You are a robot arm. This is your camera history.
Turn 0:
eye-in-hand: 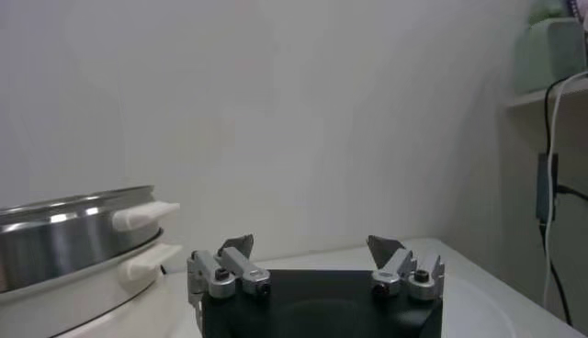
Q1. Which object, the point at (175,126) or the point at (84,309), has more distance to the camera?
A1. The point at (175,126).

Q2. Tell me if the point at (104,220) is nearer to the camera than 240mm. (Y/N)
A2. N.

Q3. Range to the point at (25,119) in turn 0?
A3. Around 672mm.

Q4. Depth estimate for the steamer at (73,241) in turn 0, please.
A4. Around 306mm.

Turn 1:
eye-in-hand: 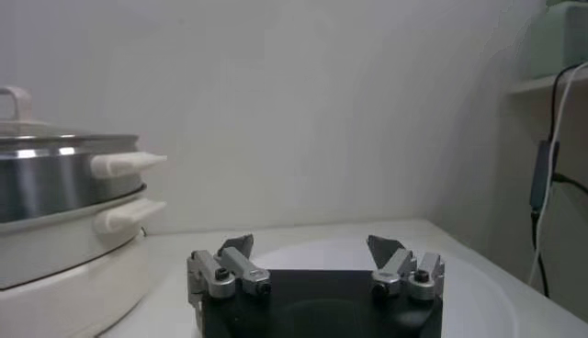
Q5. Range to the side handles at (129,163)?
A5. Around 311mm.

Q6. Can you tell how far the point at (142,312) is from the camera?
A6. Around 366mm.

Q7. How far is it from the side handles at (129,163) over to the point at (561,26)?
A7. Around 749mm.

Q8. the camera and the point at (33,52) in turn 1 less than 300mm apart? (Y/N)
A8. N.

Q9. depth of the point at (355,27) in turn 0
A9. Around 645mm.

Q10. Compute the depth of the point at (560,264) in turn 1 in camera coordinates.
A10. Around 681mm.

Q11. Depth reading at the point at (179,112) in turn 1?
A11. Around 633mm.

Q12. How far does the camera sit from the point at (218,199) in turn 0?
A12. Around 673mm.

